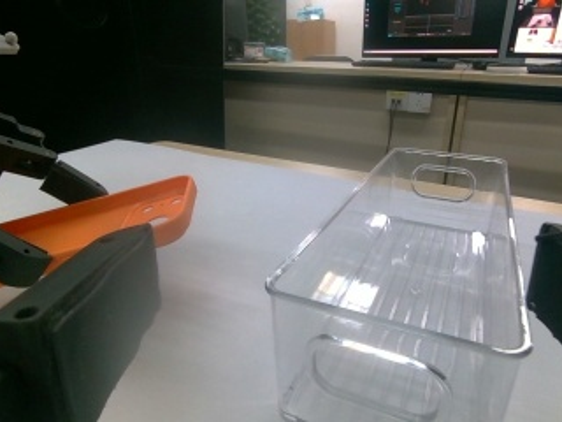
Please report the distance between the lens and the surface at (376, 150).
1.57 metres
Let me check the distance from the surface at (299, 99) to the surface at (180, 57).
0.51 metres
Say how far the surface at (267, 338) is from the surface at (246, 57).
2.11 metres
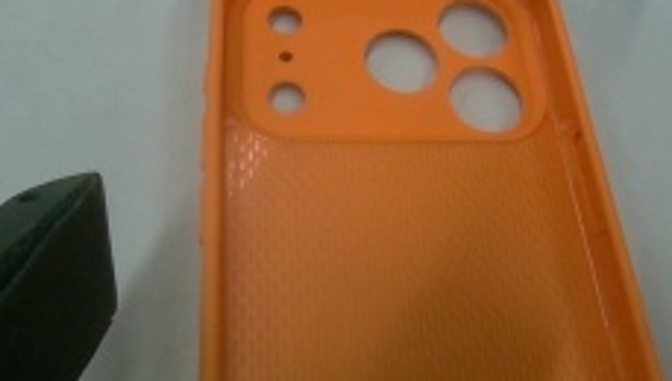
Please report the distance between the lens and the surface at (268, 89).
0.13 metres
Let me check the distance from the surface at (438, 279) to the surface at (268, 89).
0.05 metres
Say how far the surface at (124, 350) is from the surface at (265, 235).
0.03 metres
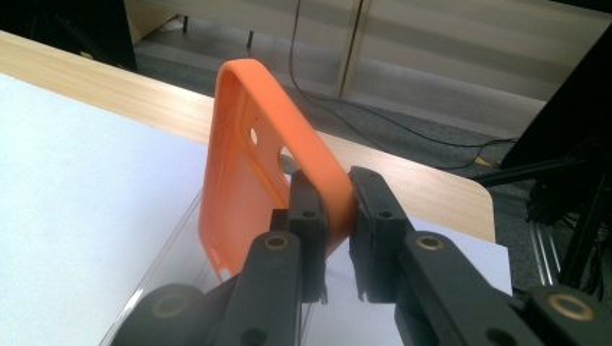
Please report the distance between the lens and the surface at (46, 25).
1.28 metres
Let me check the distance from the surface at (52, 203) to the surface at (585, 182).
1.37 metres
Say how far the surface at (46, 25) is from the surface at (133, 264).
1.54 metres
